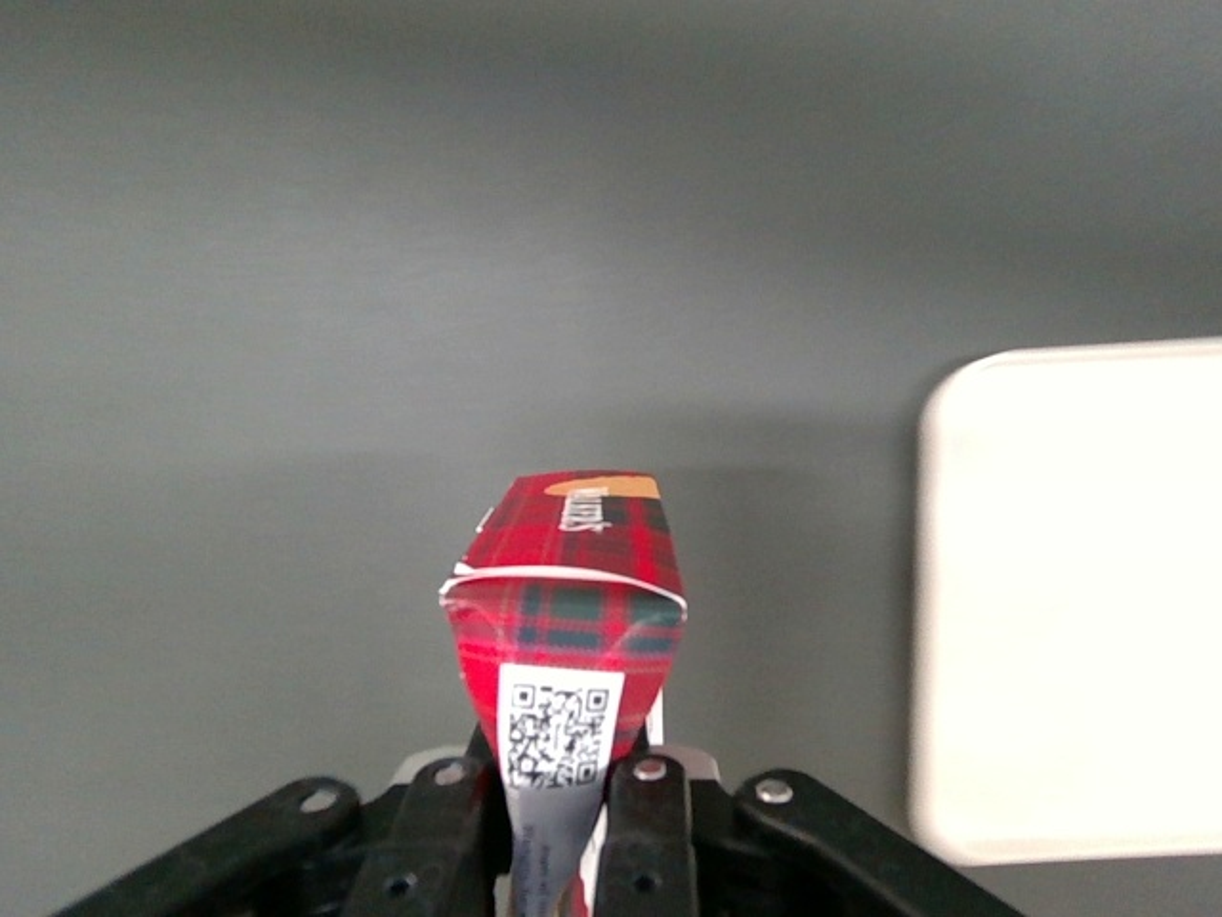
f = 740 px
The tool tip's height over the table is 7.8 inches.
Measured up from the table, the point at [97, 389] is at 0.0 inches.
